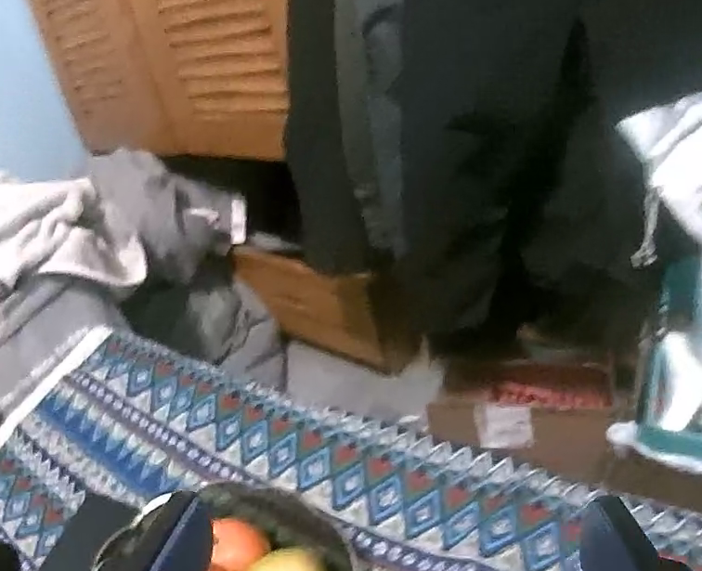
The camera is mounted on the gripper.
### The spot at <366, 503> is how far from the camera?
~17.6 inches.

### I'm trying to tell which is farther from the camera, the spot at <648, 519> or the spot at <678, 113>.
The spot at <678, 113>.

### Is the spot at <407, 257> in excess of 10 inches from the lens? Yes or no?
Yes.

